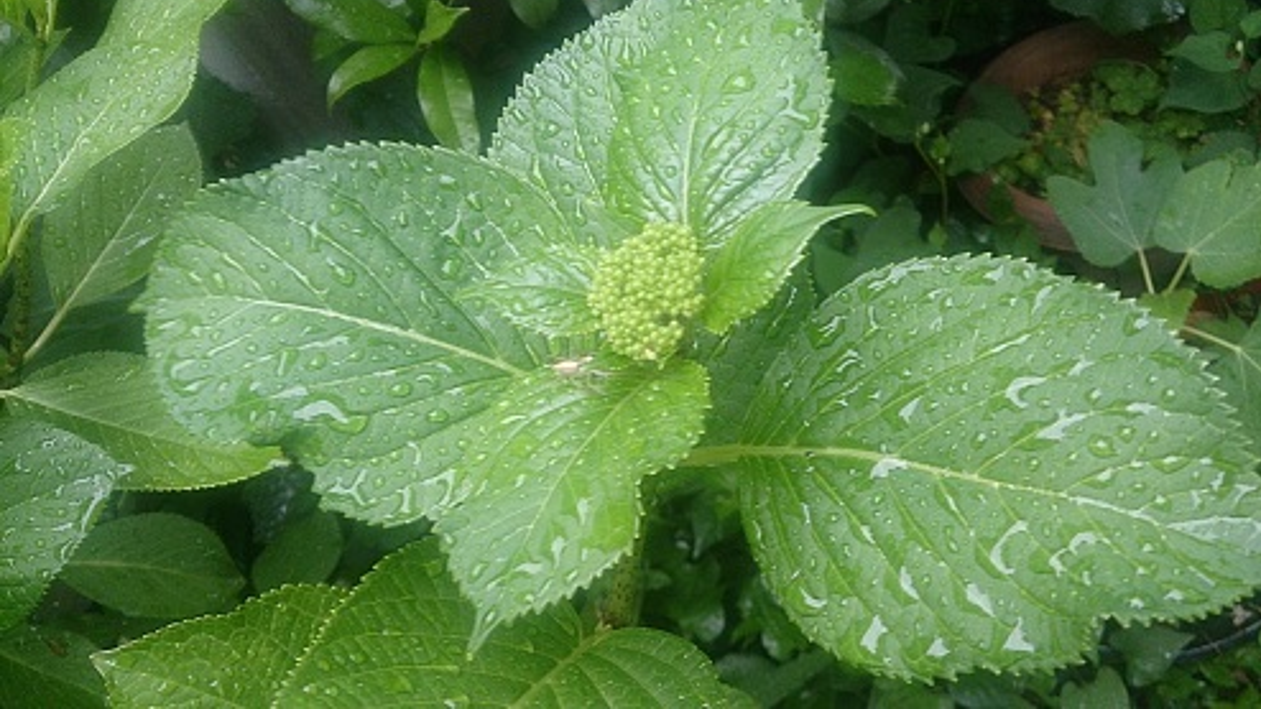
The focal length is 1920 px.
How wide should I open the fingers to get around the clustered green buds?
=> About 3.2 cm.
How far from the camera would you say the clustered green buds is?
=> About 44.8 cm.
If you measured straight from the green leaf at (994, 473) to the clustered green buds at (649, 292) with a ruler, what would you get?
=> About 9.2 cm.
